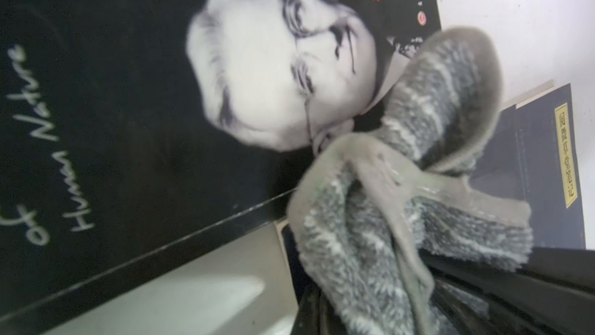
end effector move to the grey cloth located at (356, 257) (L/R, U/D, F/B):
Right by 1.2 centimeters, up by 2.5 centimeters and back by 0.5 centimeters.
